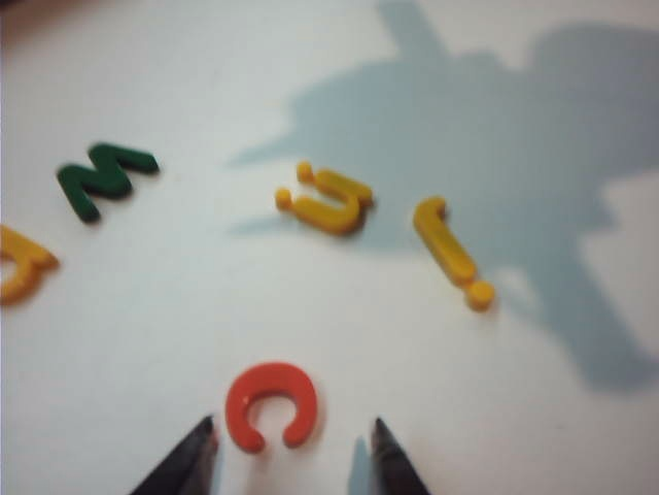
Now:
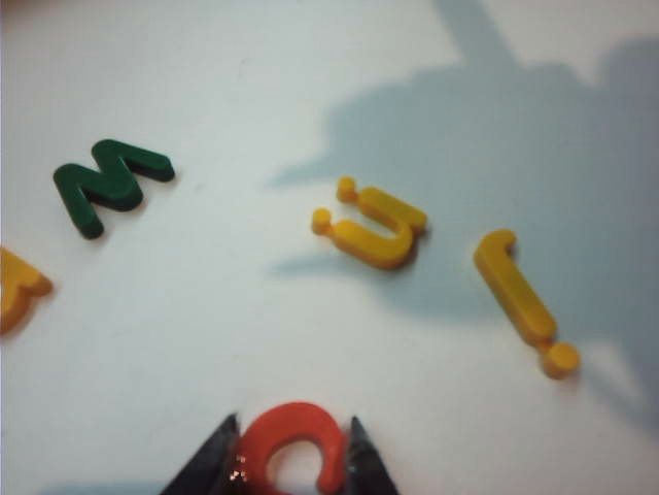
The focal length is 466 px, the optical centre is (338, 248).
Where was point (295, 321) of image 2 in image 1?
[262, 279]
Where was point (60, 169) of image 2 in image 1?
[61, 168]
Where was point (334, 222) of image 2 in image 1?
[293, 199]
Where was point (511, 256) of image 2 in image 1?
[442, 218]
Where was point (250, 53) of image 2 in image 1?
[220, 65]
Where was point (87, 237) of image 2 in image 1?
[85, 223]
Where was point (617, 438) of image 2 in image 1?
[529, 355]
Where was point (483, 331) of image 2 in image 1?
[419, 279]
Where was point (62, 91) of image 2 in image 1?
[59, 106]
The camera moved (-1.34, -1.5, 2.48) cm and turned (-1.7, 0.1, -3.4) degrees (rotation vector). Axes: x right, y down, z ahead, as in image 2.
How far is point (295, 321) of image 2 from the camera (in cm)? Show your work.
Same point in image 1: (262, 279)
Lens distortion: small
Without the rotation = (262, 279) rotated by (1.7, -0.1, 3.4) degrees = (260, 261)
Parallax in y = 261 - 321 = -60 px
Pixels from centre = 261 - 248 = 13 px
Depth = (focal length * move down - pixels from centre * move ahead) / parallax = (466 * (-1.5) - 13 * 2.48) / (-60) = (-699 - 32.24) / (-60) = -731.24 / (-60) = 12.2 cm
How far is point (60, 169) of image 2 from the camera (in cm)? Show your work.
Same point in image 1: (61, 168)
Lens distortion: small
Without the rotation = (61, 168) rotated by (1.7, -0.1, 3.4) degrees = (64, 137)
Parallax in y = 137 - 169 = -32 px
Pixels from centre = 137 - 248 = -111 px
Depth = (focal length * move down - pixels from centre * move ahead) / parallax = (466 * (-1.5) - (-111) * 2.48) / (-32) = (-699 - (-275.28)) / (-32) = -423.72 / (-32) = 13.2 cm
